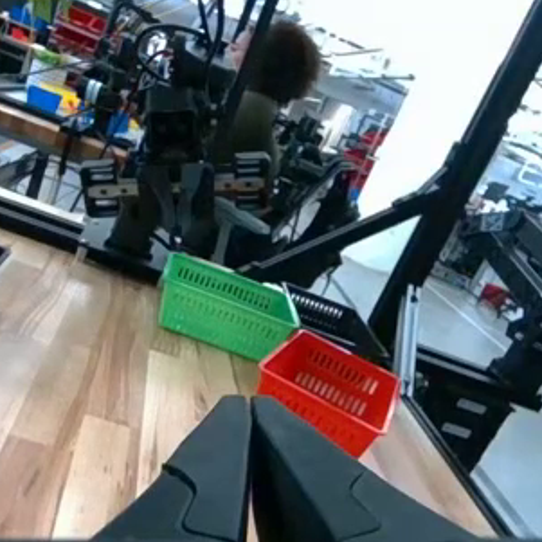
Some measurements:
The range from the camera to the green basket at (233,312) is 63.3 cm.
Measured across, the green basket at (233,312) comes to 14.8 cm.
